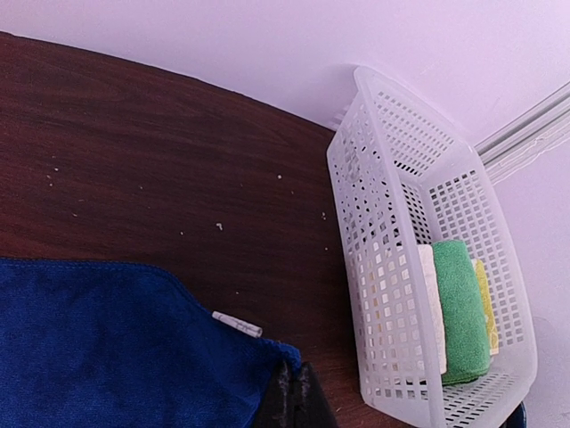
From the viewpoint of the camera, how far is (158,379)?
15.8 cm

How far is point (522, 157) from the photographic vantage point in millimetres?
366

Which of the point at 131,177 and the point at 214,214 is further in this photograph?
the point at 214,214

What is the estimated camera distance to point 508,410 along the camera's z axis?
0.18m

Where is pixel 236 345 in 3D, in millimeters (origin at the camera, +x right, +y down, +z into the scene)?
(-35, 89, 186)

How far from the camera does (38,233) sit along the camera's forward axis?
15.3 cm

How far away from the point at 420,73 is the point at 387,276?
23.7 centimetres

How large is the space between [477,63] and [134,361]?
43.6 centimetres

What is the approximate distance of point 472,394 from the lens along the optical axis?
219 millimetres

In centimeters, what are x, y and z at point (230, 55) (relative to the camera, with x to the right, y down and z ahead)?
(-5.9, -15.5, 27.0)

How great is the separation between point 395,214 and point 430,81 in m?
0.22

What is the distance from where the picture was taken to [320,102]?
33.6 cm

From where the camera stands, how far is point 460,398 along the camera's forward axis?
218mm

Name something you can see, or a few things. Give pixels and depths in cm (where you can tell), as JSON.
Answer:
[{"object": "blue towel", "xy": [108, 349], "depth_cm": 15.0}, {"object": "white mesh basket", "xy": [383, 268]}, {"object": "small white label", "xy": [238, 325], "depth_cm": 18.7}, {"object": "white cloth", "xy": [433, 303]}]

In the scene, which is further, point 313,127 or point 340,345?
point 313,127

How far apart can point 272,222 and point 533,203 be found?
0.39 m

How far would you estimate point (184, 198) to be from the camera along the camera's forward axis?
0.747 feet
